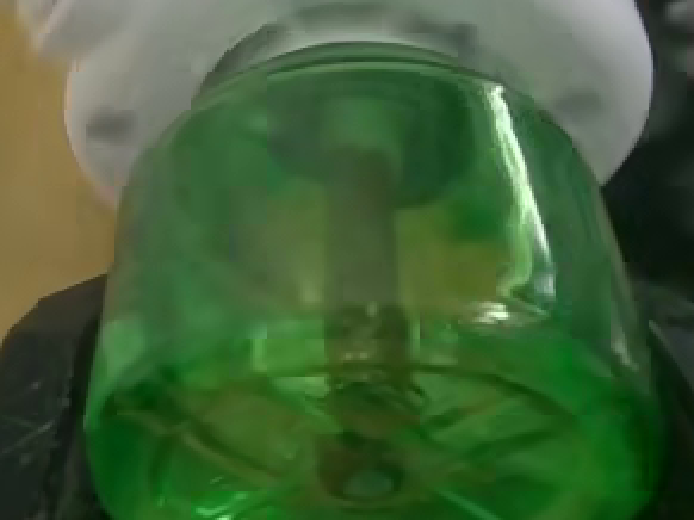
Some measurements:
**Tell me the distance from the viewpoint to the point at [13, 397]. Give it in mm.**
68 mm

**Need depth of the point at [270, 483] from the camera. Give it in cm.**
6.9 cm

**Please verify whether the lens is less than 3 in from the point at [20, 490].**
yep

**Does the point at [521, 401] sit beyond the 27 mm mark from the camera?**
yep

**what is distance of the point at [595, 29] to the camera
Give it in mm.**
88 mm

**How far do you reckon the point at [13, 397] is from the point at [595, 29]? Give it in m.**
0.060 m

